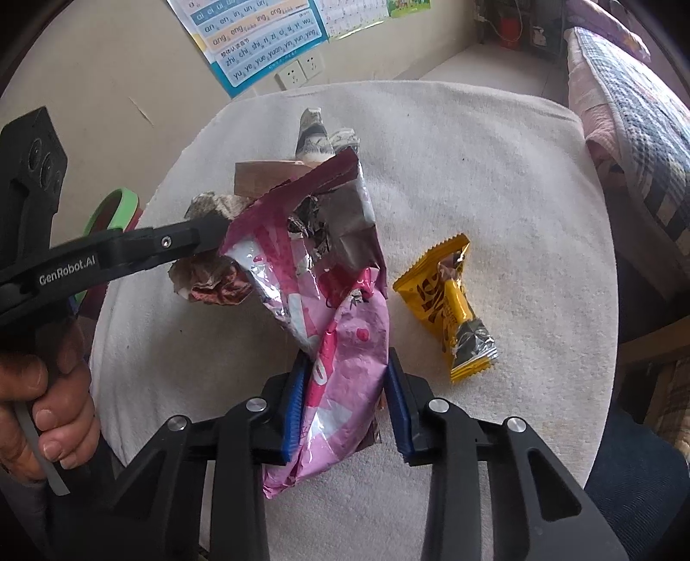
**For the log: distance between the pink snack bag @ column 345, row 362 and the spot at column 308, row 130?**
Looks like 170 mm.

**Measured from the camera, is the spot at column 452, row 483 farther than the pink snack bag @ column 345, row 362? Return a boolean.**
false

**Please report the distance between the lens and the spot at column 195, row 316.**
Around 196 mm.

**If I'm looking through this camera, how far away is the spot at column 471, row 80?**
It's about 902 mm away.

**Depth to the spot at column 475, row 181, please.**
Maybe 175 mm.

